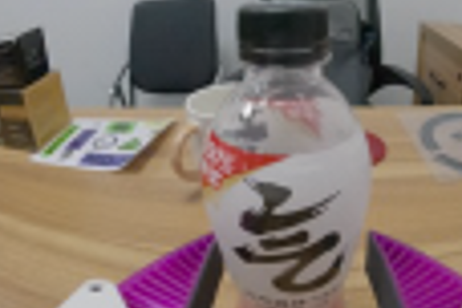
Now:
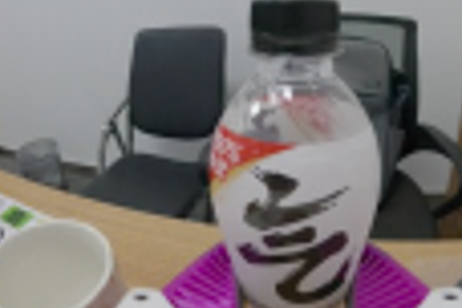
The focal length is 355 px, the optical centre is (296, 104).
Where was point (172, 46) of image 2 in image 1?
[168, 14]
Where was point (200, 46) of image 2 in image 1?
[193, 13]
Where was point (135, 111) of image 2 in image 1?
[135, 73]
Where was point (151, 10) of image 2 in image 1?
out of view
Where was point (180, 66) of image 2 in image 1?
[177, 31]
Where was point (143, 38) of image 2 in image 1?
[140, 9]
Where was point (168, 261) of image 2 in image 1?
hidden
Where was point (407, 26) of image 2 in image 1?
out of view
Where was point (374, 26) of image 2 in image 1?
out of view
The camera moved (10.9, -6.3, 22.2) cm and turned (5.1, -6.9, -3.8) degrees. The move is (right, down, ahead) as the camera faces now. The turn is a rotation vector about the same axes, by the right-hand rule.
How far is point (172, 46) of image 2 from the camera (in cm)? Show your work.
Match in image 1: (168, 14)
Lens distortion: too large to triangulate
Estimated depth ≈ 117.4 cm
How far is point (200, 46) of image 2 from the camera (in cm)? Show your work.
Match in image 1: (193, 13)
Lens distortion: too large to triangulate
Estimated depth ≈ 115.8 cm
